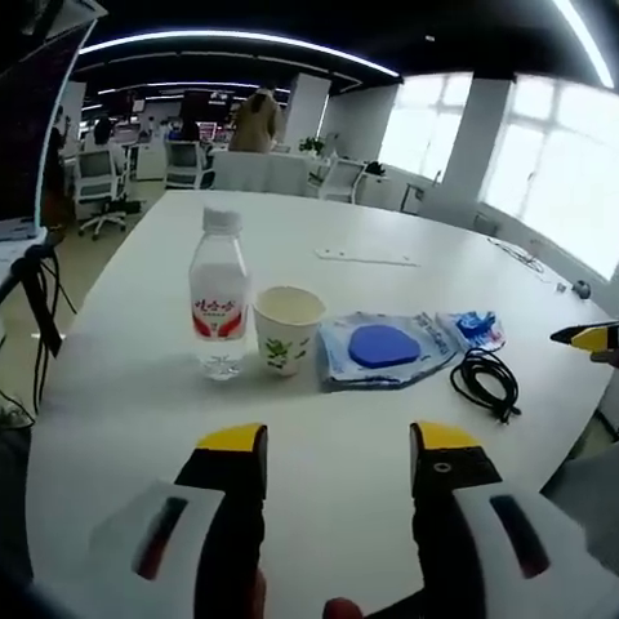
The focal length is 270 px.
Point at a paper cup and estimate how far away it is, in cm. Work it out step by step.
Position in the image: (286, 312)
Edges: (273, 370), (294, 288)
Apparent span = √((294 − 273)² + (370 − 288)²) = 85 px
Real span ≈ 9.2 cm
Depth = focal length × real span / apparent span = 270 × 9.2 / 85 = 29.2 cm
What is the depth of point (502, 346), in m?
0.453
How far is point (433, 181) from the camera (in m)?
3.197
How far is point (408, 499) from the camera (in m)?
0.196
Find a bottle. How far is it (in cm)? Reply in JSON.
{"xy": [218, 276], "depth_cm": 19.9}
